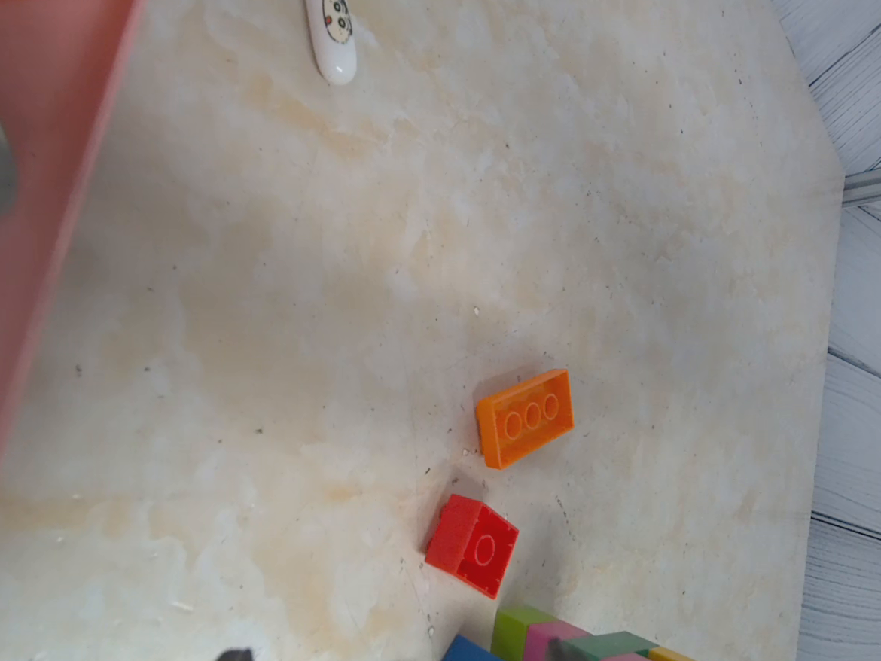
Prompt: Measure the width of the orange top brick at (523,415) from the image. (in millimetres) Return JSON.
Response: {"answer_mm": 33}

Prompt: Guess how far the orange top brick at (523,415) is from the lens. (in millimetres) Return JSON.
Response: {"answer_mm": 250}

